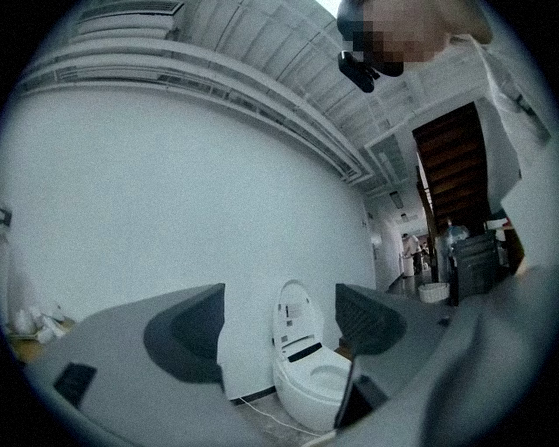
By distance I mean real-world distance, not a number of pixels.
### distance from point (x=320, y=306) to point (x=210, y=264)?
The Euclidean distance from point (x=320, y=306) to point (x=210, y=264) measures 102.4 centimeters.

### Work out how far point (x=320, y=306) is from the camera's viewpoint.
The distance from the camera to point (x=320, y=306) is 108.8 centimeters.

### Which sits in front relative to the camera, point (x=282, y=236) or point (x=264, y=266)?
Out of point (x=282, y=236) and point (x=264, y=266), closest to the camera is point (x=264, y=266).

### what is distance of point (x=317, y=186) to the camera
Point (x=317, y=186) has a depth from the camera of 157.4 centimeters.

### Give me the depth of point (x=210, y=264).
The camera sees point (x=210, y=264) at a depth of 69.0 centimeters.

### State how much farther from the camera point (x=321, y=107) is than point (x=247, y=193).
The difference in camera distance, point (x=321, y=107) minus point (x=247, y=193), is 32.1 centimeters.

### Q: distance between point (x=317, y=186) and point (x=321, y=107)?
The Euclidean distance from point (x=317, y=186) to point (x=321, y=107) measures 101.5 centimeters.

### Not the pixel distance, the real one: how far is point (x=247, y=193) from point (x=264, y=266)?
The 3D distance between point (x=247, y=193) and point (x=264, y=266) comes to 55.1 centimeters.

